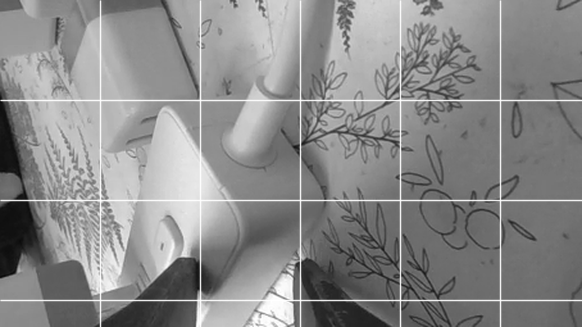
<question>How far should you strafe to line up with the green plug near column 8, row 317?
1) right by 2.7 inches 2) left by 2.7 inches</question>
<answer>2</answer>
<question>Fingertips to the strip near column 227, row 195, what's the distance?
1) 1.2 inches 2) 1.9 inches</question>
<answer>1</answer>
